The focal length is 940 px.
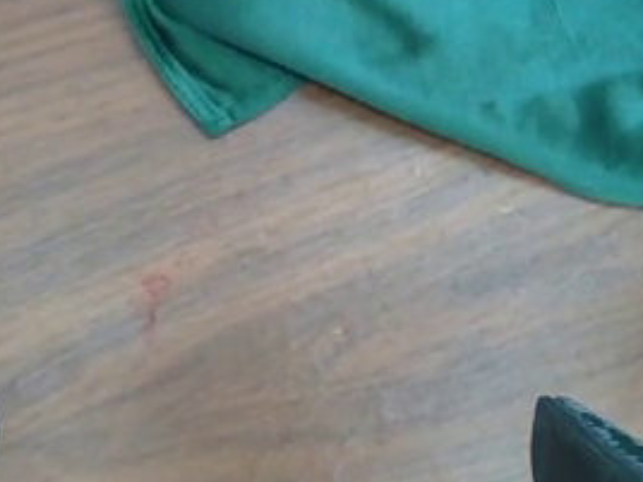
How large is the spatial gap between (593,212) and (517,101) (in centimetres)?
4.7

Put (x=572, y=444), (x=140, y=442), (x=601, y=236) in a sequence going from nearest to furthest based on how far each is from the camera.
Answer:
(x=572, y=444) < (x=140, y=442) < (x=601, y=236)

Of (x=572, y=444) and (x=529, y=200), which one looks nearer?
(x=572, y=444)

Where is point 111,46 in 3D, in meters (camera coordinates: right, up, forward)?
(-0.070, 0.065, 0.313)

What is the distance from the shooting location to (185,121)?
1.028ft

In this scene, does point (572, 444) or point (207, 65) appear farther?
point (207, 65)

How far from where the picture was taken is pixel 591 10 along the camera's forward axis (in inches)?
12.93

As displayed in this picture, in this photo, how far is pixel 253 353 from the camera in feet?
1.017

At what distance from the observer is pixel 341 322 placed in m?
0.314

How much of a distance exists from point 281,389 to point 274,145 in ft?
0.268

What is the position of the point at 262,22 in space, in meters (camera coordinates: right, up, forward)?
(-0.019, 0.071, 0.305)

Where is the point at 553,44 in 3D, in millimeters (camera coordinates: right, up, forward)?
(80, 68, 325)

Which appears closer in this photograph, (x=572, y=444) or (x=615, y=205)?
(x=572, y=444)

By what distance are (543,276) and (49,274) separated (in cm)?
16.6

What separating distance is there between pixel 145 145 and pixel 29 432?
0.101 meters

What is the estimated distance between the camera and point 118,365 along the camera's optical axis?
1.001ft

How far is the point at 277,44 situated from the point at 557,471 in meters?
0.205

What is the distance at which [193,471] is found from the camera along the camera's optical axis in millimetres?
305

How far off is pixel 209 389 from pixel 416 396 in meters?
0.069

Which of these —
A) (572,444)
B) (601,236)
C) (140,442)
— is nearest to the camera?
(572,444)

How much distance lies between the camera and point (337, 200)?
31.7cm

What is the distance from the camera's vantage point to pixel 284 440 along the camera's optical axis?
309 mm

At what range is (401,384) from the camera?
1.032 ft
